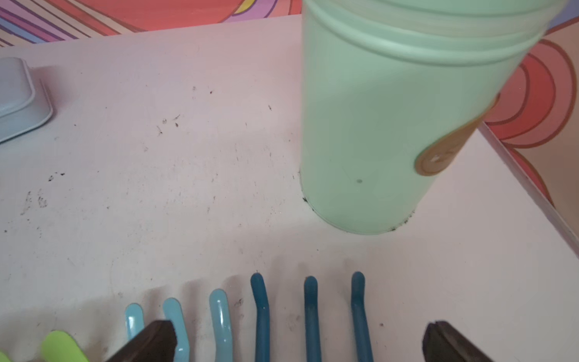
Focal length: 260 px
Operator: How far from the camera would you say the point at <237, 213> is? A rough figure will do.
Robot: 22 centimetres
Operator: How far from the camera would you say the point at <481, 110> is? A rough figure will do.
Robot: 12 centimetres
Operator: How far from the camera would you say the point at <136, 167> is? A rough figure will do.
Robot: 25 centimetres
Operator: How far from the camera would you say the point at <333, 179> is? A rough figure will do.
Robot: 16 centimetres
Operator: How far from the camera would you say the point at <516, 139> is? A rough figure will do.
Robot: 27 centimetres
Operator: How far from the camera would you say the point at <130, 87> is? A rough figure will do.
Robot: 32 centimetres
